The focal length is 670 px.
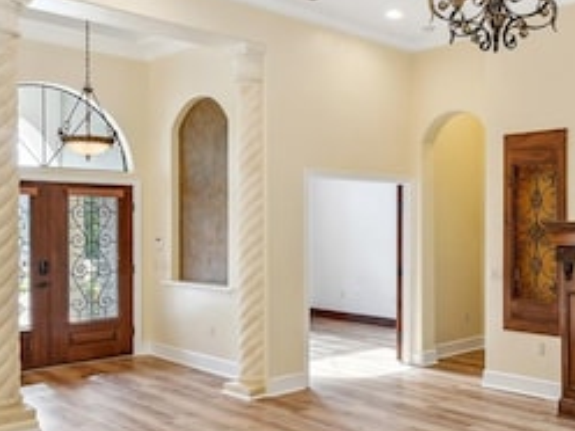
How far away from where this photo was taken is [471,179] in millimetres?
8264

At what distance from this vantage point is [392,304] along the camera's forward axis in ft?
35.2

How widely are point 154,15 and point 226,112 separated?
2.02 metres

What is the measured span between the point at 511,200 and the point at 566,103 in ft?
3.53

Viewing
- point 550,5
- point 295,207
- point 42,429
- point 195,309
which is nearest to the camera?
point 550,5

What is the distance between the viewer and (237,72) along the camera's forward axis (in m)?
6.38

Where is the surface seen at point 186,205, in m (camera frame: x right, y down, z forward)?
(-1.14, -0.13, 8.34)

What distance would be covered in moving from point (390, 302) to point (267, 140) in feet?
17.2

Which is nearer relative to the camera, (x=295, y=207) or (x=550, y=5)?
(x=550, y=5)

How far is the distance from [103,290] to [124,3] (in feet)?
13.2

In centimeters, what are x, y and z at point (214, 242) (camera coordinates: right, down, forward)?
(-77, 30, 790)

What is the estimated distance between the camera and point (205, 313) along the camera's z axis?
772 centimetres

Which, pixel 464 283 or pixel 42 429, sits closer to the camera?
pixel 42 429

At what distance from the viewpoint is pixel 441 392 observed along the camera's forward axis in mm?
6289

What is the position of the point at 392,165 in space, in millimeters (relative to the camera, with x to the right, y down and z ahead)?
(1225, -567, 7460)

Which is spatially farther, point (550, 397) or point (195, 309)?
point (195, 309)

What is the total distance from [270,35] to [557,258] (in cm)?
333

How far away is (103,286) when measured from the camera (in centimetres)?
842

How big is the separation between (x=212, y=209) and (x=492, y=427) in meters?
4.16

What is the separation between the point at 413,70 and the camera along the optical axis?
764cm

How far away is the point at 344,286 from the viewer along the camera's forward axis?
38.2ft

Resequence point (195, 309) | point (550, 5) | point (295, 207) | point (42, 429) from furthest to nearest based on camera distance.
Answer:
1. point (195, 309)
2. point (295, 207)
3. point (42, 429)
4. point (550, 5)

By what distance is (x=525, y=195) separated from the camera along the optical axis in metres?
6.30
